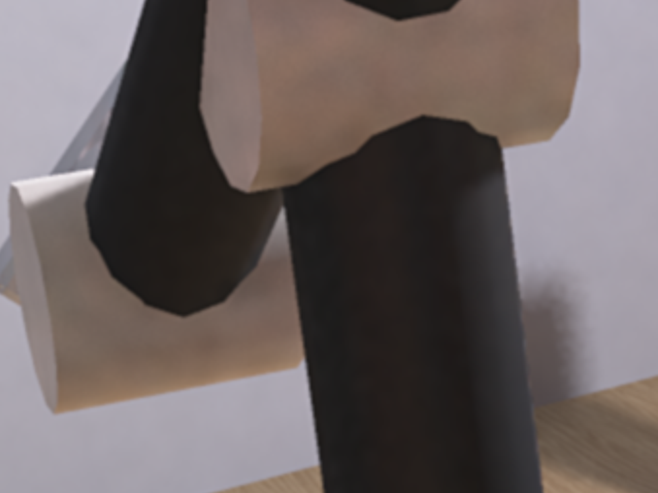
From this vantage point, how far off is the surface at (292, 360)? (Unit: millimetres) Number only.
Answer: 651
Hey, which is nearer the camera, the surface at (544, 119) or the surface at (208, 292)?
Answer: surface at (544, 119)
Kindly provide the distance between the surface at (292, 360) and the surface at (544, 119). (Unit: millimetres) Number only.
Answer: 171
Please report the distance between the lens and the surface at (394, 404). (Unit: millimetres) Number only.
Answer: 504
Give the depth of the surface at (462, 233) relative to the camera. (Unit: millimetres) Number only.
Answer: 501
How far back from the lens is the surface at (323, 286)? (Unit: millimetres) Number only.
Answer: 508
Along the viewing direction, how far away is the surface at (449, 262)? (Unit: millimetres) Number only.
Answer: 500
